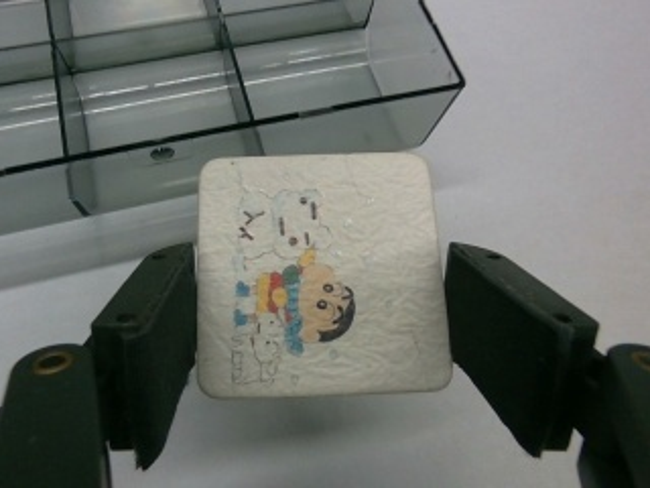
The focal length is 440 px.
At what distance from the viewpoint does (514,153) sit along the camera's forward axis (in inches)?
7.60

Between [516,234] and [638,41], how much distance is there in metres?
0.134

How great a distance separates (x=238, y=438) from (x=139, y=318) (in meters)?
0.085

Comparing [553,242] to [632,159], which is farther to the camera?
[632,159]

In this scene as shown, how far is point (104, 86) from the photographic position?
16.2cm

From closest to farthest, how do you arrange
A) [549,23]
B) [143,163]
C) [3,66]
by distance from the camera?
[143,163] < [3,66] < [549,23]

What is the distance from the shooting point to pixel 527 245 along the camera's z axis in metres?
0.178

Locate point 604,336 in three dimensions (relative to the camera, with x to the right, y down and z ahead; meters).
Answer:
(0.102, 0.034, 0.171)

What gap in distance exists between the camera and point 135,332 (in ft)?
0.207

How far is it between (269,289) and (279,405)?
0.066m

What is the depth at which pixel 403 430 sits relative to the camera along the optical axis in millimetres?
146

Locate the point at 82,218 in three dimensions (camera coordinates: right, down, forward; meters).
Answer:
(-0.087, -0.009, 0.150)

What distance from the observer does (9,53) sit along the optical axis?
5.48 inches

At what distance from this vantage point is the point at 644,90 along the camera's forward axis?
21.9cm

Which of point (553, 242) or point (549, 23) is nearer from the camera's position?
point (553, 242)

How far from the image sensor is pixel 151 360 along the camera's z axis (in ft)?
0.212

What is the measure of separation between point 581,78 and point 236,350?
0.692 feet

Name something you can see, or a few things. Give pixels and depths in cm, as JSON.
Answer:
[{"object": "white tabletop", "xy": [588, 123], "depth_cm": 20.6}]
